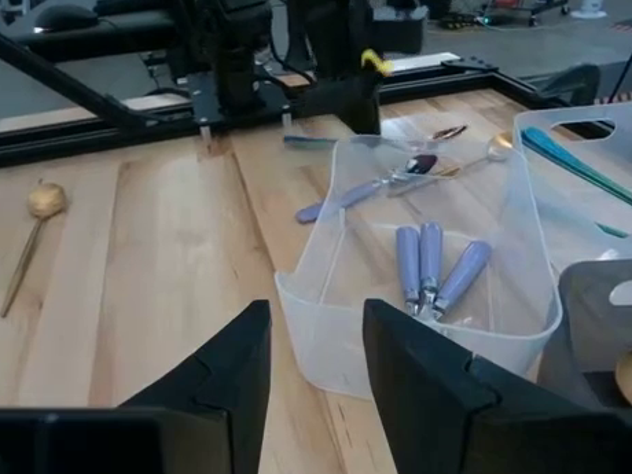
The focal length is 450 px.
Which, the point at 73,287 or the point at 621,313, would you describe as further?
the point at 73,287

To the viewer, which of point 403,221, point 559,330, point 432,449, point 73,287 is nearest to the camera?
point 432,449

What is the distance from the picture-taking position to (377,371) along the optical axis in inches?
3.81

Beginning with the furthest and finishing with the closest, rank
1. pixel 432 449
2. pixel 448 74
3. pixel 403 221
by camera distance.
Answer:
1. pixel 448 74
2. pixel 403 221
3. pixel 432 449

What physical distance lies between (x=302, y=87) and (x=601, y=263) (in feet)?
1.60

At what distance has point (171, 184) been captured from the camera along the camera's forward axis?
47.2 cm

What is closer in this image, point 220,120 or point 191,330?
point 191,330

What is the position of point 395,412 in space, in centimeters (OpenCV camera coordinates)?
(1.5, 3.4, 8.7)

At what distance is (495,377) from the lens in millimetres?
70

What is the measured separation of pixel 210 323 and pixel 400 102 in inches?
17.46

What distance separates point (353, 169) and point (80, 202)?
0.956ft

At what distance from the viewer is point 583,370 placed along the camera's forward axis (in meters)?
0.28

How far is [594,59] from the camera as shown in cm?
308.9

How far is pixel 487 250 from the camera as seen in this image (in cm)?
36.4

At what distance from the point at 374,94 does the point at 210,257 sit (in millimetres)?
231

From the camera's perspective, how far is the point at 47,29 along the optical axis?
82.0 cm

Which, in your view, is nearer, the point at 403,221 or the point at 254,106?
the point at 403,221

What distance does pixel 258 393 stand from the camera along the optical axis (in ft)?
0.27

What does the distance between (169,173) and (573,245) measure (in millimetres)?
398

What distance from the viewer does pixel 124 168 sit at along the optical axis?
506 mm

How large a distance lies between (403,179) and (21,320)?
0.36 meters

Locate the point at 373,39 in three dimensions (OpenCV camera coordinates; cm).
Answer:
(5.2, -18.4, 42.0)

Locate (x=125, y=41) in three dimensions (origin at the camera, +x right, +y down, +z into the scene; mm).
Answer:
(-384, -394, 867)
